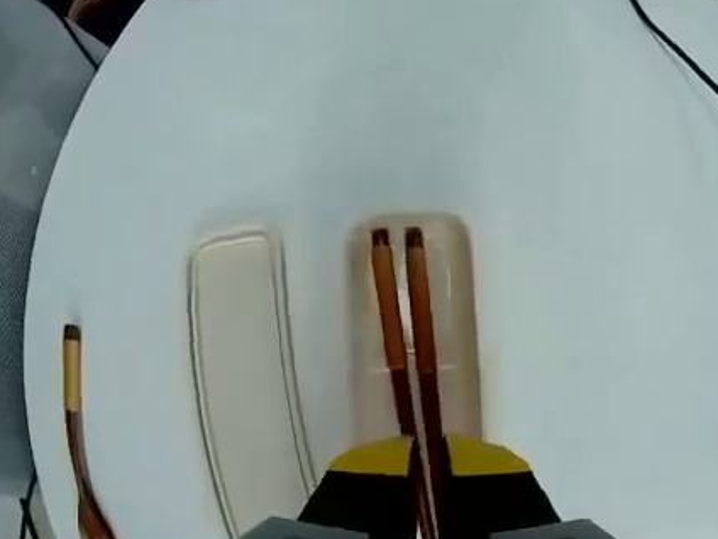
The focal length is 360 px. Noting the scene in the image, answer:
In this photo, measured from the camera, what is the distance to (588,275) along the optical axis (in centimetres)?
15.2

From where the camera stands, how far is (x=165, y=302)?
178 millimetres

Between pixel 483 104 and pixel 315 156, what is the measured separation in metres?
0.101

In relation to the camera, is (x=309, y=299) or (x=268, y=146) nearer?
(x=309, y=299)

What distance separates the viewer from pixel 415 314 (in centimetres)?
15.2

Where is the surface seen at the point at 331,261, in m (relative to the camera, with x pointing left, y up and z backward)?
(0.013, 0.004, -0.170)

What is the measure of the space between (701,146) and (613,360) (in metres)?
0.190

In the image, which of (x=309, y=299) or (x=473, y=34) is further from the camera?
(x=473, y=34)

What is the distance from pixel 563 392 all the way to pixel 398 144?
0.496 feet

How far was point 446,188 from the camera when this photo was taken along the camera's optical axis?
6.82 inches

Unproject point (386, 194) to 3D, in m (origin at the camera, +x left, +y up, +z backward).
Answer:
(-0.013, 0.038, -0.176)

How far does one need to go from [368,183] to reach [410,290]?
0.200 ft

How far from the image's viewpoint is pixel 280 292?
16.9cm

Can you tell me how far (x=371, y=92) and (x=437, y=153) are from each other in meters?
0.059

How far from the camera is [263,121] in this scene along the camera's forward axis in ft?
0.657

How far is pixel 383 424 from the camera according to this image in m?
0.145

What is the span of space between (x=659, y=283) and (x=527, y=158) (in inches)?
4.09

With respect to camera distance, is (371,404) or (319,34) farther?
(319,34)

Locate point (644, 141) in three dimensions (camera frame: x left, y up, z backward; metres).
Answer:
(-0.181, 0.087, -0.168)

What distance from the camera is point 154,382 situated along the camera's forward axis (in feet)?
0.548

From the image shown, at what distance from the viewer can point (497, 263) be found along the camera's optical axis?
0.160 metres
